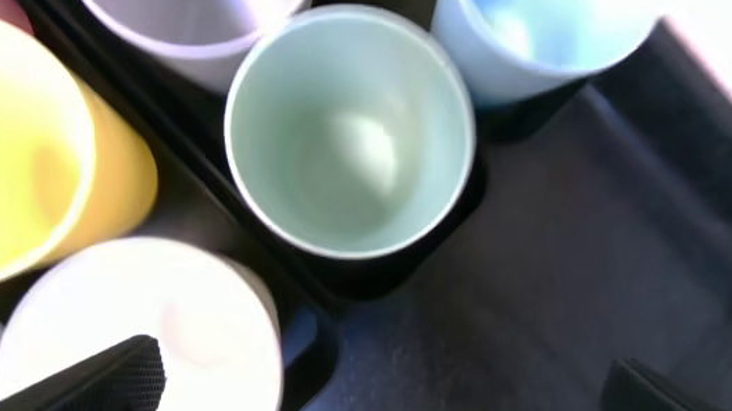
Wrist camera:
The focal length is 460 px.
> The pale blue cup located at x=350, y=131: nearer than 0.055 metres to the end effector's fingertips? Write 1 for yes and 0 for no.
0
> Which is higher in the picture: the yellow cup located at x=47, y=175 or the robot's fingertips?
the yellow cup located at x=47, y=175
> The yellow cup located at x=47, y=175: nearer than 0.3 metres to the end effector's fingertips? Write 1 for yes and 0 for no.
1
